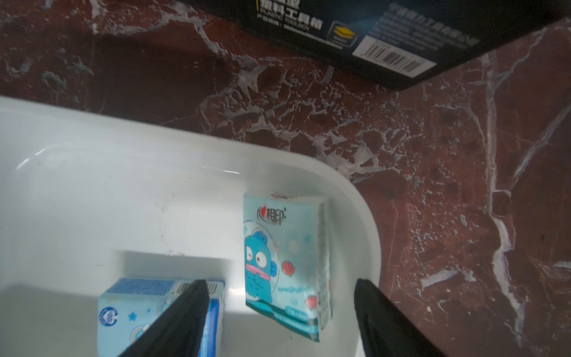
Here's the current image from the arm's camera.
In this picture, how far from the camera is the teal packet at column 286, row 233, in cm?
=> 11
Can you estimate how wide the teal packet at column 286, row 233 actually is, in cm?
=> 5
